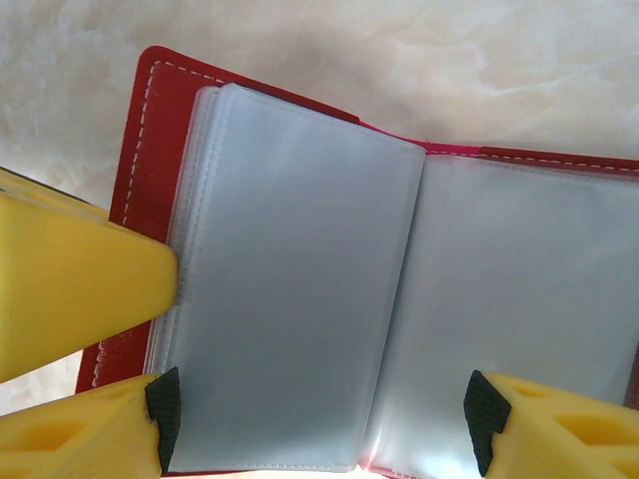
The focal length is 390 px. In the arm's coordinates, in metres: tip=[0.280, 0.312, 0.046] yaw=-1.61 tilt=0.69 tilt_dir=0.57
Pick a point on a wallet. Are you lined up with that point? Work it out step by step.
Wallet: pixel (364, 264)
Where the gripper would land if it went straight down: (355, 372)
Offset right in the image ≈ 0.005 m
Offset up in the image ≈ 0.030 m
Image right, in the arm's axes = (cos(yaw), sin(yaw)) = (cos(-1.61), sin(-1.61)) = (-0.039, -0.999)
Image up, in the arm's axes = (-sin(yaw), cos(yaw)) = (0.999, -0.039)
Move = offset right · image right + offset up · image up = 0.005 · (-0.039, -0.999) + 0.030 · (0.999, -0.039) = (0.030, -0.006) m
New position = tip + move = (0.280, 0.312) + (0.030, -0.006) = (0.310, 0.306) m
Length of the move = √(0.030² + (-0.006)²) = 0.031 m
Lined up (within 0.02 m)? 0.031 ≥ 0.02, so no
